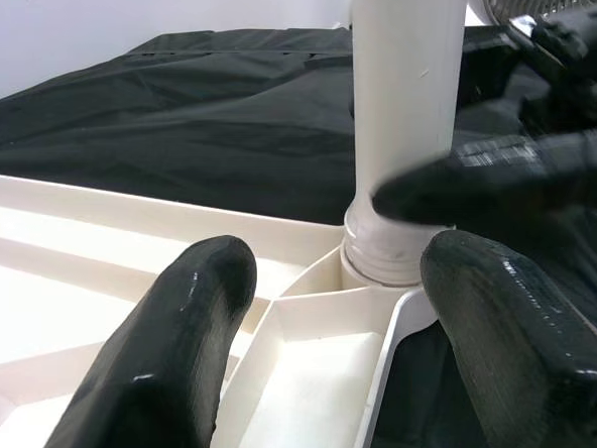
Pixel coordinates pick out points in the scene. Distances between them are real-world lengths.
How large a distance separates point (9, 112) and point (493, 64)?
51.6 centimetres

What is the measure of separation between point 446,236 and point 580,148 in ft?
0.255

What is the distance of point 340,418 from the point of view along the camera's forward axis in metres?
0.158

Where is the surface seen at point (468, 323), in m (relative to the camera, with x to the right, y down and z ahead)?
(0.032, 0.019, 0.076)

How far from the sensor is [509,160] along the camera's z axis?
0.133 m

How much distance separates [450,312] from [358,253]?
95mm

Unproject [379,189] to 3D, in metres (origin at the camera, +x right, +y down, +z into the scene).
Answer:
(0.032, -0.014, 0.158)

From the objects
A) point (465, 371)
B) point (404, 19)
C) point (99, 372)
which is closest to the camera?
point (99, 372)

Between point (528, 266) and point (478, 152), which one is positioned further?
point (478, 152)

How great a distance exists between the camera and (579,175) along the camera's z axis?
13.1 centimetres

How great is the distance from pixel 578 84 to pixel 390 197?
8.2cm

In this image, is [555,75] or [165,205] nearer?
[555,75]

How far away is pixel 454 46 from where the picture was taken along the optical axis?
13.3cm

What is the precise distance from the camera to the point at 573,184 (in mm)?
133

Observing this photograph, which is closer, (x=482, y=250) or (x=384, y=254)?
(x=482, y=250)

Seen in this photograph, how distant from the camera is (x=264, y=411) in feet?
0.543

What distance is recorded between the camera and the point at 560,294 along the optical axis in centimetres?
6.6

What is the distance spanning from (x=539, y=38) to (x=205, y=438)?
188 millimetres

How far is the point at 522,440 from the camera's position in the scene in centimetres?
6.2

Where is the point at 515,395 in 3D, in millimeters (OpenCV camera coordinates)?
(35, 28, 63)

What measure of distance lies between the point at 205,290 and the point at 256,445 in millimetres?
110

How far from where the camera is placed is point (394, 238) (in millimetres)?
164

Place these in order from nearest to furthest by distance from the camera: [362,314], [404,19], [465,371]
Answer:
[465,371]
[404,19]
[362,314]
